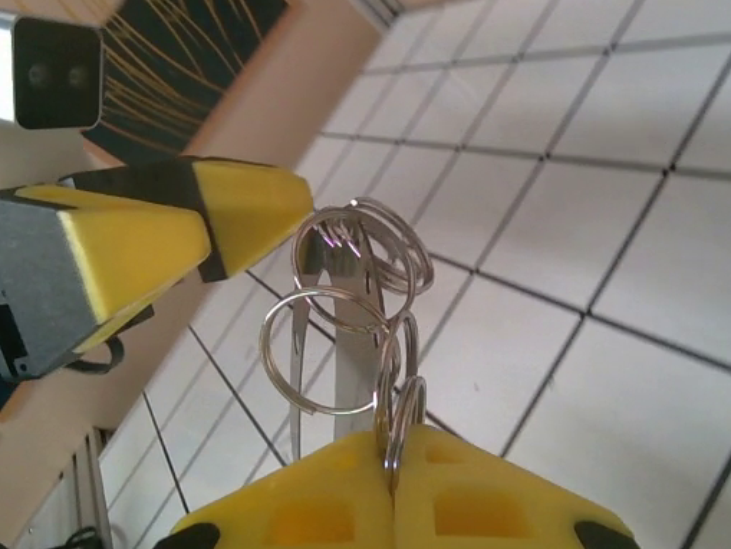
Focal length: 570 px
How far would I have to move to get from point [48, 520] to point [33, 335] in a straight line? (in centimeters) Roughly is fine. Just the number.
69
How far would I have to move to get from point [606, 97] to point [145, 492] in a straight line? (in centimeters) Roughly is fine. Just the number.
56
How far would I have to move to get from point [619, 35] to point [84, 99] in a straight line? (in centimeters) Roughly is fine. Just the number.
38
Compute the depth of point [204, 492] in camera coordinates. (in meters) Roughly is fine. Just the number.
0.51
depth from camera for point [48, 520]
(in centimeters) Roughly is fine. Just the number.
73
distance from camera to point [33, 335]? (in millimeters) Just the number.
180
